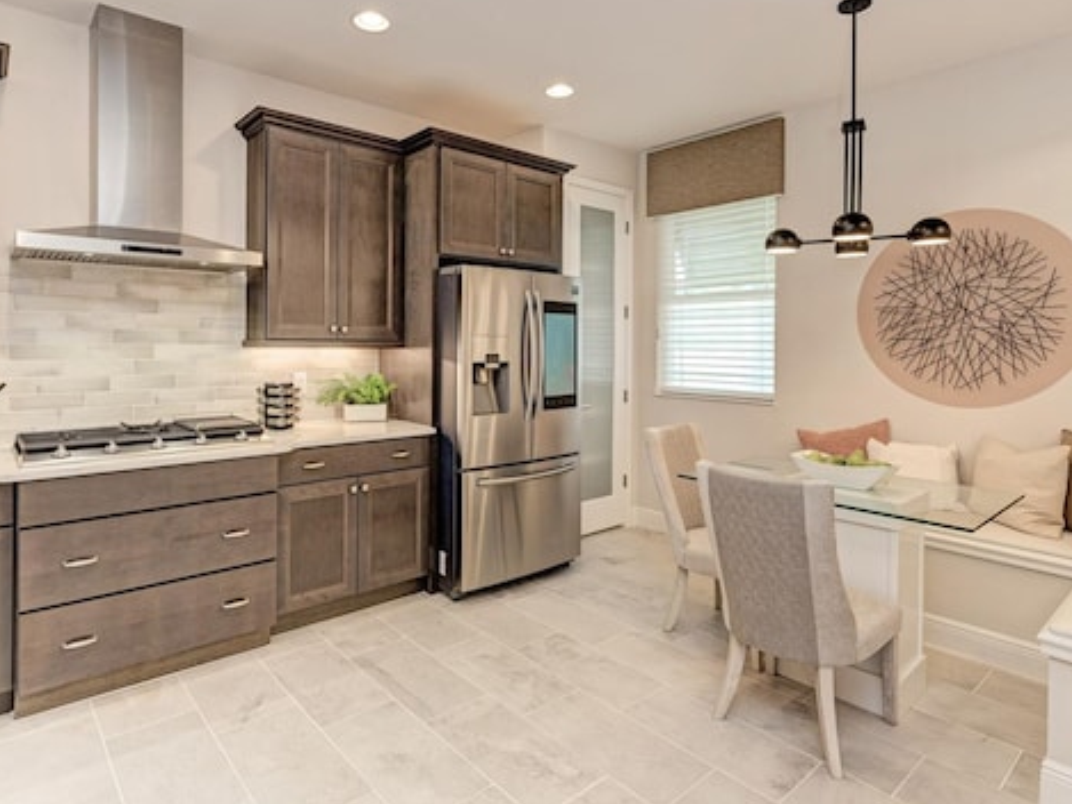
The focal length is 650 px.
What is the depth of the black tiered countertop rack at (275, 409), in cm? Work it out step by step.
Edge pixels: (278, 381), (278, 431)
Real size ≈ 26.7 cm
Size in the image = 431 - 381 = 50 px
Depth = focal length * real size / size in the image = 650 * 26.7 / 50 = 347.1 cm
